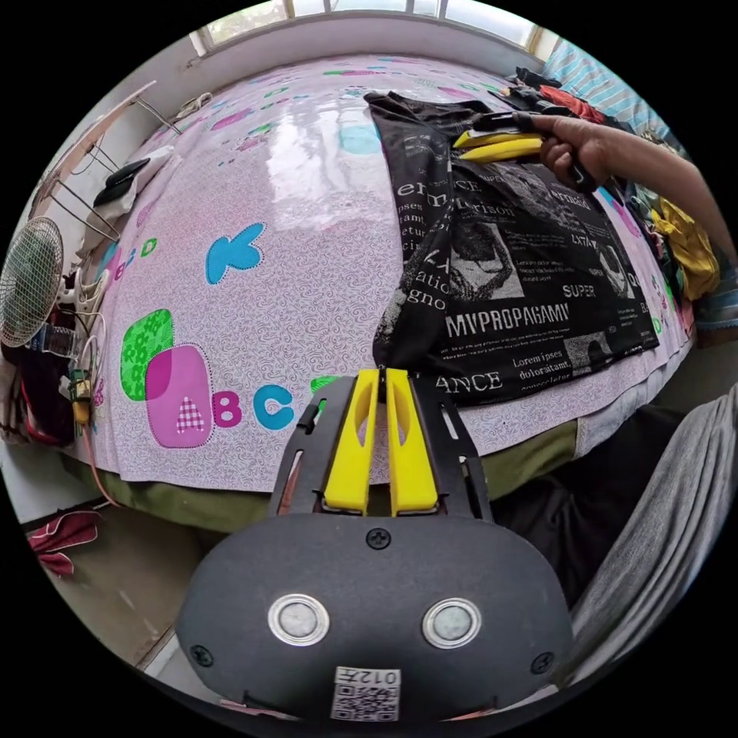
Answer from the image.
The depth of pixel <249, 337> is 7.8 inches.
Along the camera's viewing axis, pixel <179, 429> is 7.6 inches out.
Pixel <520, 247> lies at roughly 7.9 inches from the camera.
The camera sees pixel <403, 481> at a depth of 2.7 inches.
From the lens, pixel <403, 327> is about 7.3 inches away.
The image puts pixel <500, 304> at a depth of 7.8 inches.
